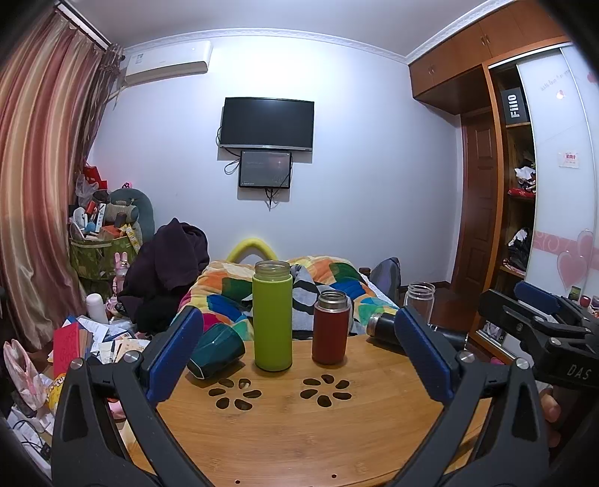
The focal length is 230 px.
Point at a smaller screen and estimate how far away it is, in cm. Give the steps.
Position in the image: (265, 169)
Opposite edges: (239, 168), (290, 170)
Apparent size = √((290 − 239)² + (170 − 168)²) = 51 px
Physical size ≈ 39.5 cm
Distance = focal length × physical size / apparent size = 230 × 39.5 / 51 = 178.1 cm
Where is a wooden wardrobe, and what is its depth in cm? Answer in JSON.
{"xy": [487, 150], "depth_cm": 161.8}
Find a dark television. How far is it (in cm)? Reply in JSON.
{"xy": [267, 124], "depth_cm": 164.0}
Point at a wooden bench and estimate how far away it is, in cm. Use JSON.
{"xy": [300, 431], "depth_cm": 21.1}
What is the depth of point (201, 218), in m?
1.76
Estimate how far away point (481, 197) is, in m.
1.79
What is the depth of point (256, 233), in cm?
186.6
